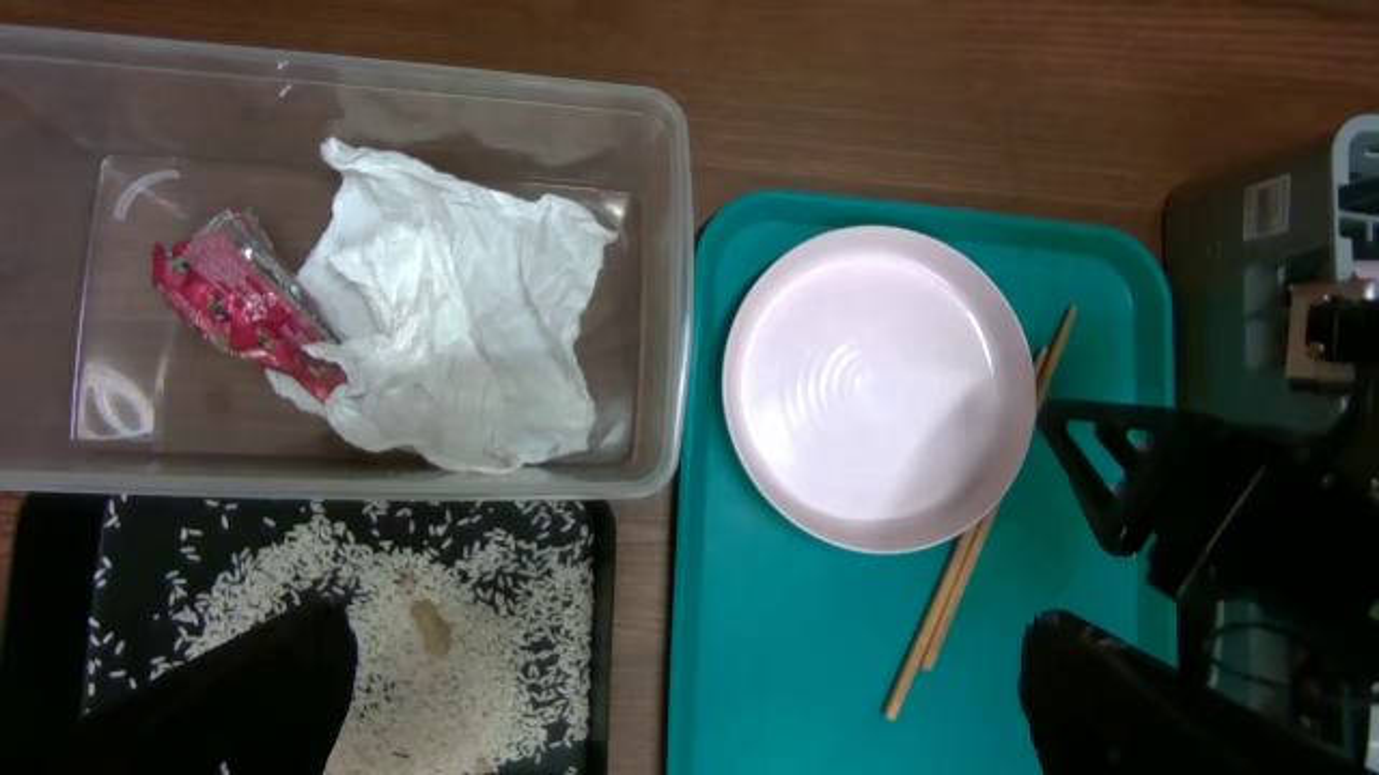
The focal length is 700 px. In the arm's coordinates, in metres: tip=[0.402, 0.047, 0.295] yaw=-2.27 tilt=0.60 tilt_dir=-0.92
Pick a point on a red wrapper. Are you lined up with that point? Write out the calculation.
Red wrapper: pixel (223, 280)
Going straight down, the gripper lands at: (608, 514)
Gap right in the image: about -0.194 m
Gap up in the image: about 0.115 m
Image right, in the arm's axes = (cos(yaw), sin(yaw)) = (cos(-2.27), sin(-2.27)) = (-0.644, -0.765)
Image up, in the arm's axes = (-sin(yaw), cos(yaw)) = (0.765, -0.644)
Move = gap right * image right + gap up * image up = -0.194 * (-0.644, -0.765) + 0.115 * (0.765, -0.644) = (0.213, 0.074) m
New position = tip + move = (0.402, 0.047) + (0.213, 0.074) = (0.615, 0.121) m
Distance to move = sqrt(0.213^2 + 0.074^2) = 0.225 m
Lined up (within 0.02 m)? 0.225 >= 0.02, so no
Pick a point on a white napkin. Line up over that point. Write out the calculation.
White napkin: pixel (447, 276)
Going straight down, the gripper lands at: (608, 514)
Gap right in the image: about -0.091 m
Gap up in the image: about 0.126 m
Image right, in the arm's axes = (cos(yaw), sin(yaw)) = (cos(-2.27), sin(-2.27)) = (-0.644, -0.765)
Image up, in the arm's axes = (-sin(yaw), cos(yaw)) = (0.765, -0.644)
Move = gap right * image right + gap up * image up = -0.091 * (-0.644, -0.765) + 0.126 * (0.765, -0.644) = (0.155, -0.012) m
New position = tip + move = (0.402, 0.047) + (0.155, -0.012) = (0.557, 0.035) m
Distance to move = sqrt(0.155^2 + (-0.012)^2) = 0.155 m
Lined up already (within 0.02 m)? 0.155 >= 0.02, so no
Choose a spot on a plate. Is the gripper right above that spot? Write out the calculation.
Plate: pixel (878, 373)
Going straight down, the gripper lands at: (608, 514)
Gap right in the image: about 0.157 m
Gap up in the image: about 0.084 m
Image right, in the arm's axes = (cos(yaw), sin(yaw)) = (cos(-2.27), sin(-2.27)) = (-0.644, -0.765)
Image up, in the arm's axes = (-sin(yaw), cos(yaw)) = (0.765, -0.644)
Move = gap right * image right + gap up * image up = 0.157 * (-0.644, -0.765) + 0.084 * (0.765, -0.644) = (-0.037, -0.174) m
New position = tip + move = (0.402, 0.047) + (-0.037, -0.174) = (0.365, -0.127) m
Distance to move = sqrt((-0.037)^2 + (-0.174)^2) = 0.178 m
Lined up (within 0.02 m)? 0.178 >= 0.02, so no
